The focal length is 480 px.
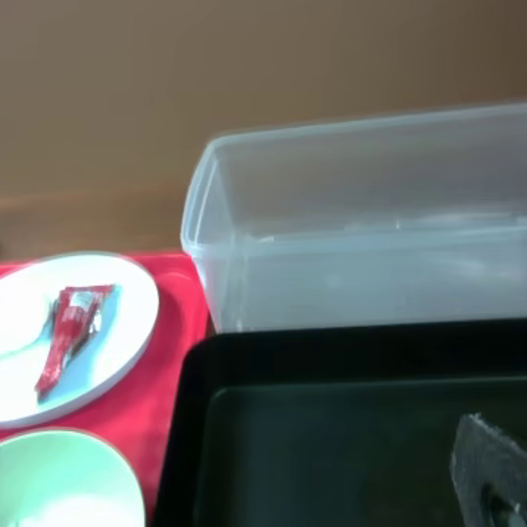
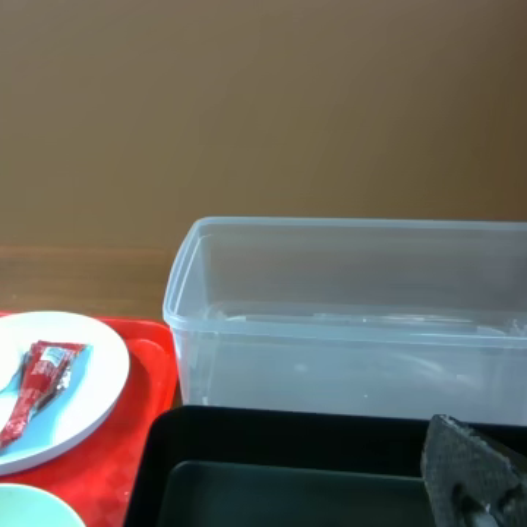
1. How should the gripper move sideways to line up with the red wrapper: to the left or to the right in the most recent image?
Left
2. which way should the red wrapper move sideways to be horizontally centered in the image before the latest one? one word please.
Right
